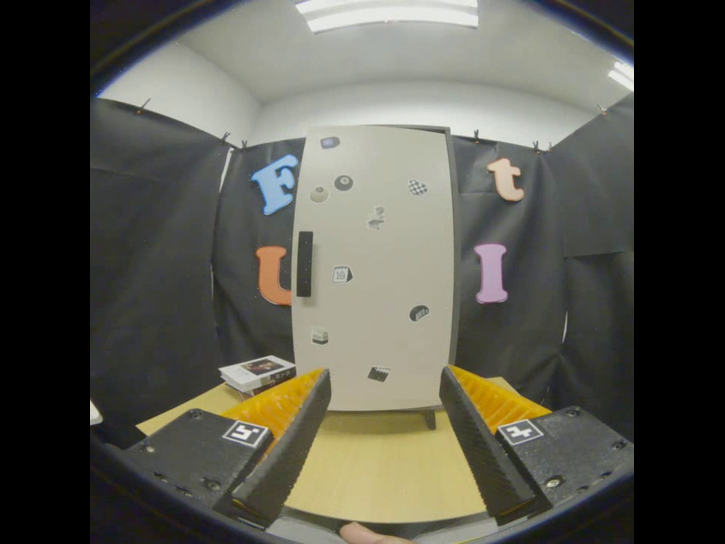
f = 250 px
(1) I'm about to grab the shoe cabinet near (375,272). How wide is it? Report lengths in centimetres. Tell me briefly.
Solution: About 34.0 cm, judging by the image.
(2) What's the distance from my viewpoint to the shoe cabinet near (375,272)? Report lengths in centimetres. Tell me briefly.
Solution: Roughly 50.2 cm from the viewpoint.
